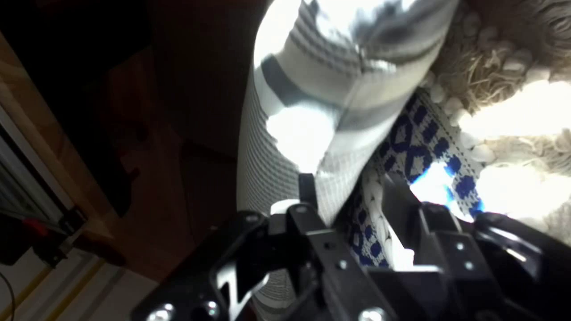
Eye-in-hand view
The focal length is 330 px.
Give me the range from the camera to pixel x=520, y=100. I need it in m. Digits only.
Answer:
0.208
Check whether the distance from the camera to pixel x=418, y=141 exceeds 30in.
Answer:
nope
